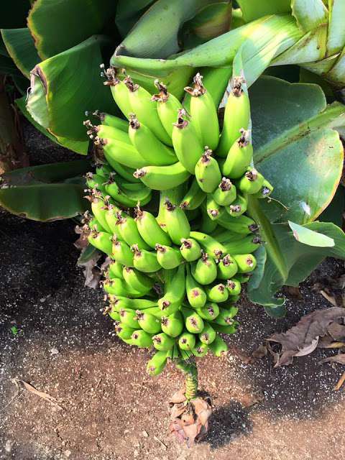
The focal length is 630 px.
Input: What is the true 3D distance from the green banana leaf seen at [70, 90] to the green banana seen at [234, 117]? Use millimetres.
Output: 370 millimetres
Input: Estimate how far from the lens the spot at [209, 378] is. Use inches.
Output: 78.1 inches
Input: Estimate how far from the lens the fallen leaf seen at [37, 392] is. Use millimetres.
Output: 1906 millimetres
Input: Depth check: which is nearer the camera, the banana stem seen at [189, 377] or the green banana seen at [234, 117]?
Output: The green banana
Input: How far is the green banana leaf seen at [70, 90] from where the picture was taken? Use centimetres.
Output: 131.8 centimetres
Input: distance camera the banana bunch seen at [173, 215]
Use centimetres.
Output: 120.8 centimetres
